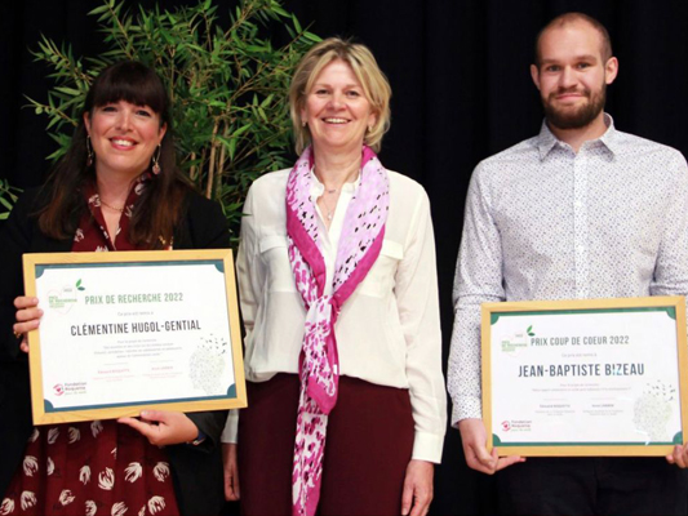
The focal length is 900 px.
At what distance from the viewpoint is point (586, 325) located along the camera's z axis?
2.19 meters

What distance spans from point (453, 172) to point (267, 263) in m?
1.33

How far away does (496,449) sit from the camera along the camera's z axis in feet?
7.19

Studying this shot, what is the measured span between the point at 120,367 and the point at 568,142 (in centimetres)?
132

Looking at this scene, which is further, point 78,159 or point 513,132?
point 513,132

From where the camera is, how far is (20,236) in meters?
2.18

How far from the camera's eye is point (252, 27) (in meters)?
2.90

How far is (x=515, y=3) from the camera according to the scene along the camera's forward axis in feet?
11.2

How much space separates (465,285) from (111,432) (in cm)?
98

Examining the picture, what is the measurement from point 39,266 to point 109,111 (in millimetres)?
460

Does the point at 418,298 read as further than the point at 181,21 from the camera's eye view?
No

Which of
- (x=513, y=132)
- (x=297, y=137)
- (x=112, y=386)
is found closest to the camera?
(x=112, y=386)

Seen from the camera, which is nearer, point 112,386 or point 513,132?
point 112,386

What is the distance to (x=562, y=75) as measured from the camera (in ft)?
7.91

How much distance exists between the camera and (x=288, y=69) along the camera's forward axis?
9.03 feet

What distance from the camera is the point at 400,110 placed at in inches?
139

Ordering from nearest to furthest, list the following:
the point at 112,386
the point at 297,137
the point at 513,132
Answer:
the point at 112,386 < the point at 297,137 < the point at 513,132

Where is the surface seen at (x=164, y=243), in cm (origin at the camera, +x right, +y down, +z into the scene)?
(-44, -4, 222)

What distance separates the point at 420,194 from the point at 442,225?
42.2 inches

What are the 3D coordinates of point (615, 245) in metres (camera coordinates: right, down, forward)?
(0.70, -0.03, 2.32)

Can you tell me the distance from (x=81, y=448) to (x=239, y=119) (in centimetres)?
113

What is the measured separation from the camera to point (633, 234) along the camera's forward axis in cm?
231

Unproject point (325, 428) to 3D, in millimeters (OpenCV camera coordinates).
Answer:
(-44, 419, 2211)
